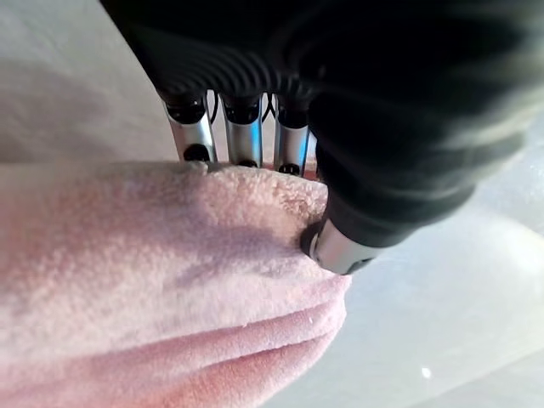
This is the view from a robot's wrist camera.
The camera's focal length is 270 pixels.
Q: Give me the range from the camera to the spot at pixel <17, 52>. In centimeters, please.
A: 14.2
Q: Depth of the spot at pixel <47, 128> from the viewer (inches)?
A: 6.5
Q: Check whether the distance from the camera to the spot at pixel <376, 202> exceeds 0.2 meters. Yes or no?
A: No.
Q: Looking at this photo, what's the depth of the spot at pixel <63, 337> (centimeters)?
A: 13.0
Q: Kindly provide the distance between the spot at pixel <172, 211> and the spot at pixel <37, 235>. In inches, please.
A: 2.2
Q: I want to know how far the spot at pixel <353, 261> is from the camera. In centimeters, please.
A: 11.9
